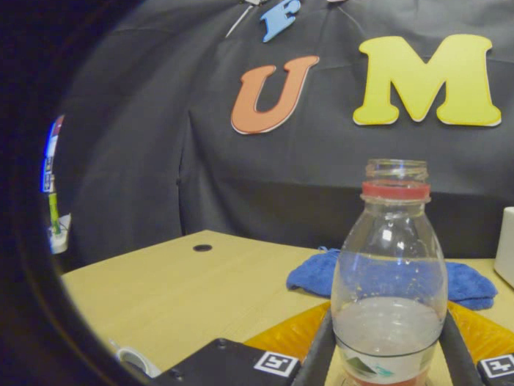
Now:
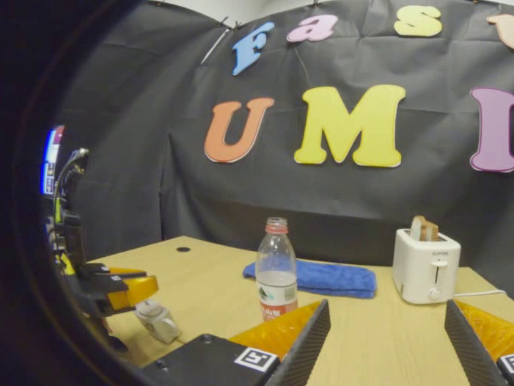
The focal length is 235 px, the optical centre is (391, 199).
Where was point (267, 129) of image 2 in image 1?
[312, 89]
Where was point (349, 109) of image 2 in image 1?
[424, 58]
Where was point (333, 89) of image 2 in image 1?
[399, 38]
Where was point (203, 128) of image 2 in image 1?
[229, 99]
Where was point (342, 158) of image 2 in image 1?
[422, 115]
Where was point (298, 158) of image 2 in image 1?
[358, 118]
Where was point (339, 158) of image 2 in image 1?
[417, 115]
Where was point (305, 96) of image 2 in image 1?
[363, 47]
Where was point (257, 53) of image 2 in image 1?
[291, 18]
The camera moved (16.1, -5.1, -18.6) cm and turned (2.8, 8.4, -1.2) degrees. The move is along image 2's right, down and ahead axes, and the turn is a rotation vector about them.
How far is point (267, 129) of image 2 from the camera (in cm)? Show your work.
In image 1: (312, 89)
Lens distortion: too large to triangulate
Depth by eye ≈ 77.2 cm
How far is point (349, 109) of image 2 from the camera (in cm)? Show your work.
In image 1: (424, 58)
Lens distortion: too large to triangulate
Depth by eye ≈ 73.5 cm
